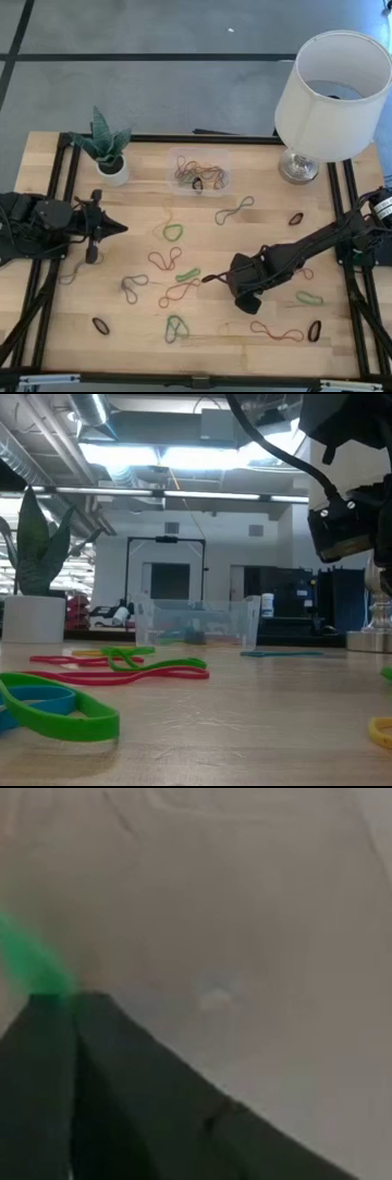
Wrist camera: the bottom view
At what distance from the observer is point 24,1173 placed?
62 millimetres

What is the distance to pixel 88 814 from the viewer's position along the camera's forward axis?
0.311 ft

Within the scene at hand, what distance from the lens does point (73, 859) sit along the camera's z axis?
96 mm

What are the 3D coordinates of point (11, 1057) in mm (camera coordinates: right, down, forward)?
(-18, 7, 82)

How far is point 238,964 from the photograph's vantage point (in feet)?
0.342

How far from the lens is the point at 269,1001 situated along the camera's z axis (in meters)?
0.107

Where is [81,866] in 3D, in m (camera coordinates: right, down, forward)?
(-0.013, -0.014, 0.097)

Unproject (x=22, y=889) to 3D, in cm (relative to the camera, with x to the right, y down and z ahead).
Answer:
(-2.0, -1.1, 9.6)

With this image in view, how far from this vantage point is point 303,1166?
0.226ft

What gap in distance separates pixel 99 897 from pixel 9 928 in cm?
1.1

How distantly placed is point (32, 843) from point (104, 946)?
0.050ft

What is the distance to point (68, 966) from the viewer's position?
0.101 meters

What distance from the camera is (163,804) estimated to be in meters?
0.096

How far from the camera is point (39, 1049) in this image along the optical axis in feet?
0.275

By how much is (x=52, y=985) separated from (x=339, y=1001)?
0.034 m

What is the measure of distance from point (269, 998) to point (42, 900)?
30mm
